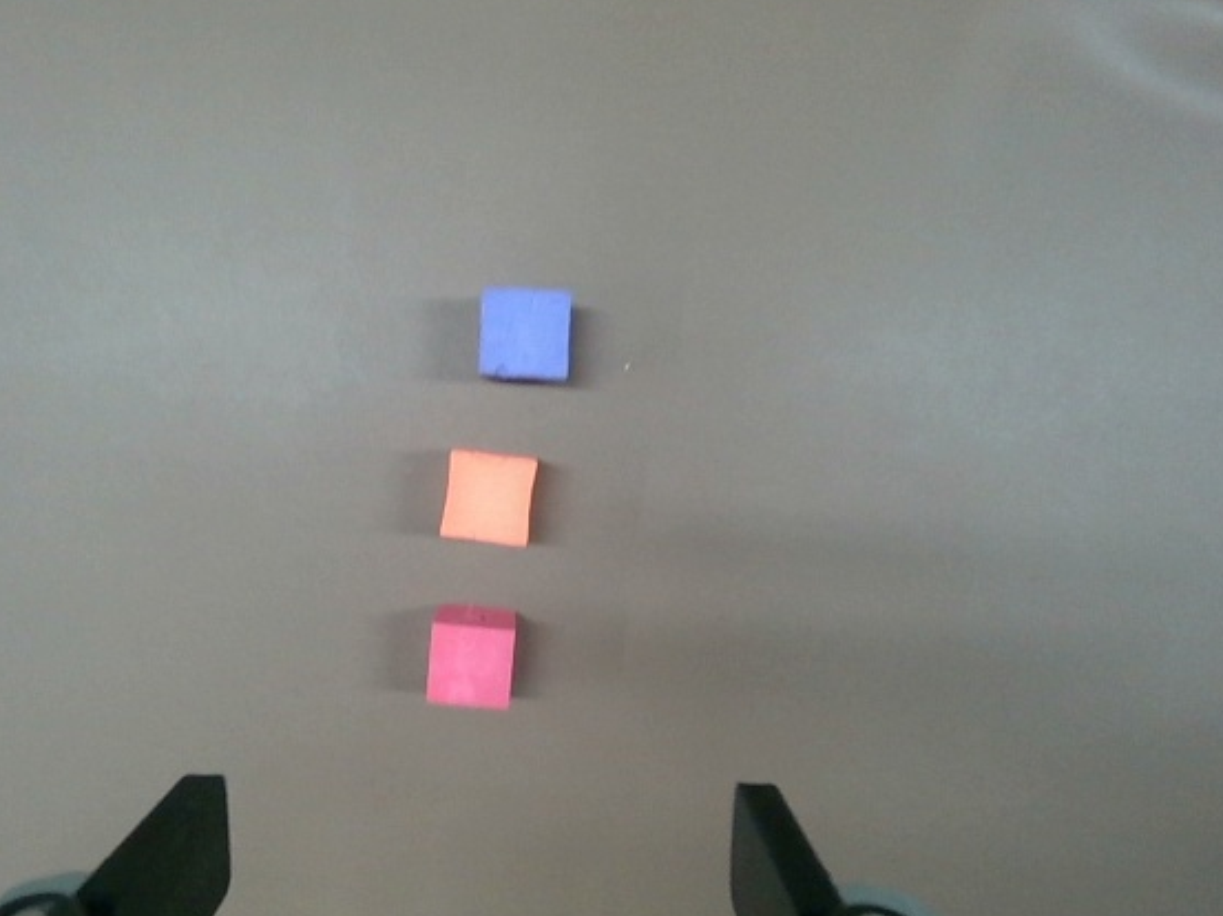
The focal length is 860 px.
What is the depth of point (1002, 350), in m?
0.66
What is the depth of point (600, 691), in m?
0.68
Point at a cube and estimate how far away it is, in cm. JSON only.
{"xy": [525, 321], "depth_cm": 59.2}
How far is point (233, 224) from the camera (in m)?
0.63
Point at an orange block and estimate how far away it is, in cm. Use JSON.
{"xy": [492, 485], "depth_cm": 59.7}
